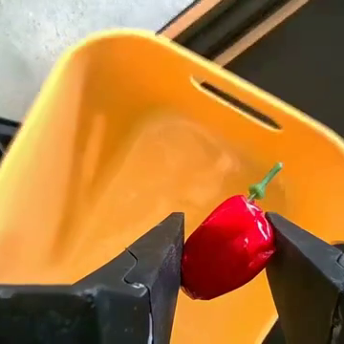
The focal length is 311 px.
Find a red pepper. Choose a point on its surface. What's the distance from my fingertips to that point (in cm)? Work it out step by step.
Where the fingertips would meet: pixel (224, 229), depth ≈ 11.0 cm
Red pepper: pixel (228, 247), depth ≈ 9.5 cm
Ahead = object depth - fingertip depth = 9.5 - 11.0 = -1.5 cm
Right of the fingertips ≈ 0.0 cm
Down from the fingertips ≈ 0.3 cm
Total distance = sqrt(ahead^2 + right^2 + down^2) = sqrt((-1.5)^2 + 0.0^2 + 0.3^2) = 1.5 cm
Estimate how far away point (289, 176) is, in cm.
17.7
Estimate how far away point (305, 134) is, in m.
0.131
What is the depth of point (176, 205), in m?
0.205
